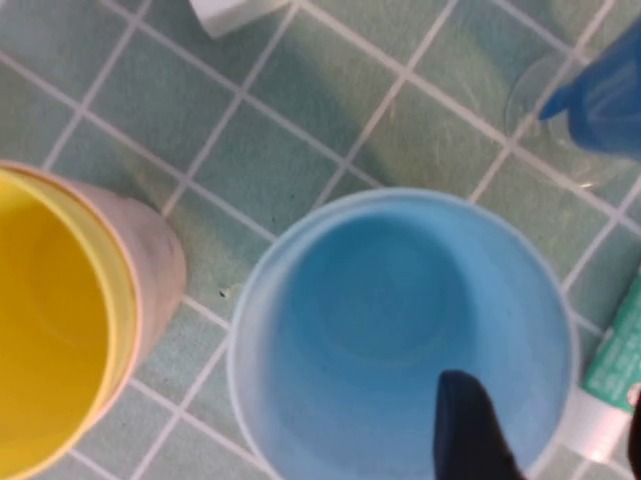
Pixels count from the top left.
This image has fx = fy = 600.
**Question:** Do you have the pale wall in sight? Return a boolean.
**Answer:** False

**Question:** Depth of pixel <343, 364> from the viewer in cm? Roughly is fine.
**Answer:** Approx. 22 cm

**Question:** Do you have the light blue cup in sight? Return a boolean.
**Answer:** True

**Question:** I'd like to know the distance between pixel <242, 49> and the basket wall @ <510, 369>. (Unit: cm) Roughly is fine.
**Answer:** No basket wall visible

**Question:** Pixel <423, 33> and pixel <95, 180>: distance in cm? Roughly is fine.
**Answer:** Approx. 13 cm

